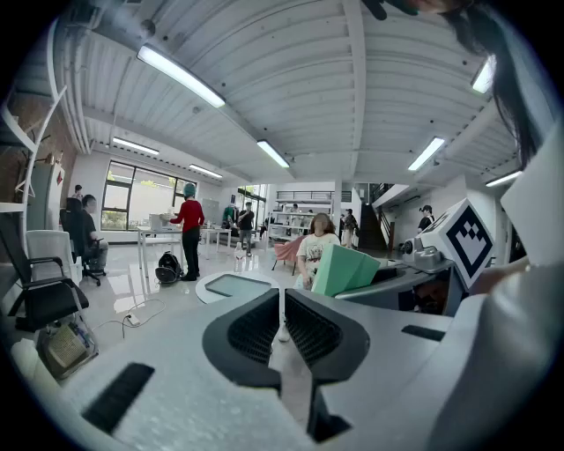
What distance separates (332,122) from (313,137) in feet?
1.921

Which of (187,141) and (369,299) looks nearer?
(369,299)

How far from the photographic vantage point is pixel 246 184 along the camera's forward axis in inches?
202.34

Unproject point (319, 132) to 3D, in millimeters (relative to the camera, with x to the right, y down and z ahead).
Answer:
(720, -1811, 2257)

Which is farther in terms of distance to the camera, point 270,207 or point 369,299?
point 270,207

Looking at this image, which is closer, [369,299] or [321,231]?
[369,299]

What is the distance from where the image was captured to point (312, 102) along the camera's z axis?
1549mm

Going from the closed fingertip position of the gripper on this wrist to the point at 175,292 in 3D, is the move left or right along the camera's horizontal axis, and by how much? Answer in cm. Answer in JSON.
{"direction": "left", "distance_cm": 151.8}

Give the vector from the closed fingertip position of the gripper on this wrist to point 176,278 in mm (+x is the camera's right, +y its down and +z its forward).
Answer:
(-1675, 799, 1579)

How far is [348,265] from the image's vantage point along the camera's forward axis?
0.129 meters

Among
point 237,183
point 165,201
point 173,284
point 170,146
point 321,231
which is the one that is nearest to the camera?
point 321,231

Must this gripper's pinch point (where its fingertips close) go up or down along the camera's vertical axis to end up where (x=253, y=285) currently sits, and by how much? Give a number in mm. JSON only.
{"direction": "down", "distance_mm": 314}

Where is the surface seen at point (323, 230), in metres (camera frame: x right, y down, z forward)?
(0.430, 0.058, 1.356)

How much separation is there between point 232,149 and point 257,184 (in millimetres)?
2104

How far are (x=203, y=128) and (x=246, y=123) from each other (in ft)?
3.264

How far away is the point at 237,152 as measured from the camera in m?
3.252

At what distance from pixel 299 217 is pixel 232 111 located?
3154 mm

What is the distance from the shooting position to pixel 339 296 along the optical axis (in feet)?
0.389

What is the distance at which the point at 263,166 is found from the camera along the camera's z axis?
13.608 ft

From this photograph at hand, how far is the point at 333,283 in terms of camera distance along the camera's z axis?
13.4 centimetres

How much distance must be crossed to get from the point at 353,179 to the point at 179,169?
19.958ft

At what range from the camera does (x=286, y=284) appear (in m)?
2.281

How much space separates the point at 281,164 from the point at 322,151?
3.317 feet

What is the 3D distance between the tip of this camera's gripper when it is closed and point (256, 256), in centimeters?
398.3

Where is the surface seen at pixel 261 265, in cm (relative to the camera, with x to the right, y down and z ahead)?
(-52.1, 99.8, 315.2)

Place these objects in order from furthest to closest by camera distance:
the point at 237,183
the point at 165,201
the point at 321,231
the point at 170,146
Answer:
the point at 237,183
the point at 165,201
the point at 170,146
the point at 321,231

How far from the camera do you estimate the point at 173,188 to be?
404.9 centimetres
